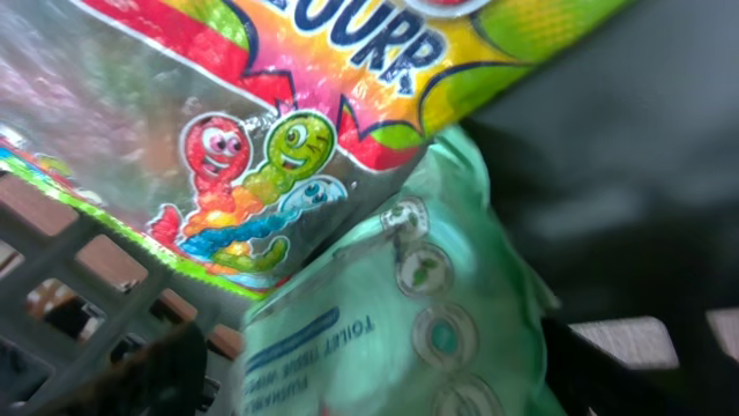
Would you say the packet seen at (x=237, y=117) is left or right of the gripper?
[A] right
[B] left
B
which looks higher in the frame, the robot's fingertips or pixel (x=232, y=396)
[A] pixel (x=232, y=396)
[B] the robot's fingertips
B
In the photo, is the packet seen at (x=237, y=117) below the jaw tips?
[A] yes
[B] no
B
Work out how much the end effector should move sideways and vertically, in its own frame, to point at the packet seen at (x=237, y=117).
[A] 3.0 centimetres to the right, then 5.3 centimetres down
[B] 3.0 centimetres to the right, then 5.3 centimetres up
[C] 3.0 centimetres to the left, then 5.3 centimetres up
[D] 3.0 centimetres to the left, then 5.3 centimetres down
C
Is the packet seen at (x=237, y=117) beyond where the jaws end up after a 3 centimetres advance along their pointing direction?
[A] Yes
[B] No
B
